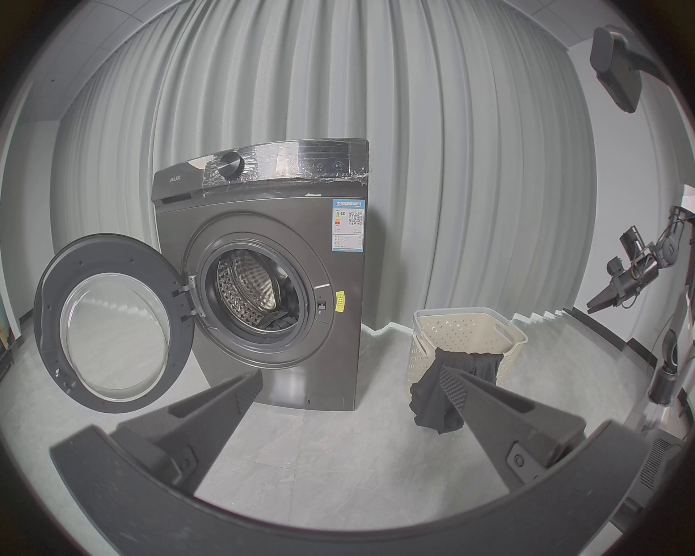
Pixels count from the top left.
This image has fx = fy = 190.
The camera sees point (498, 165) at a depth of 0.78 metres.
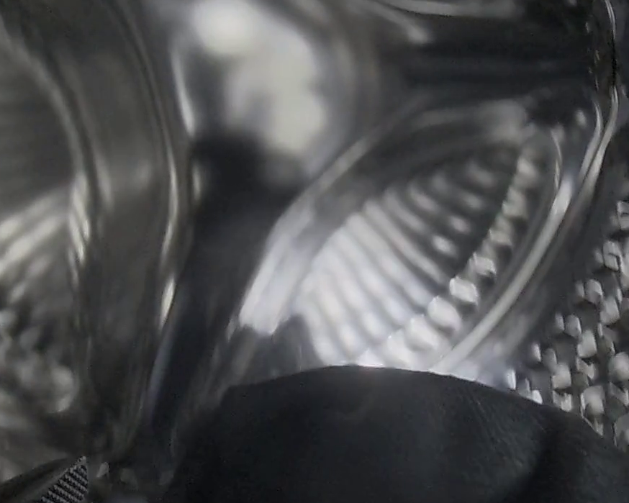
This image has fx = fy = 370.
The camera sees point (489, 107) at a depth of 0.19 metres.
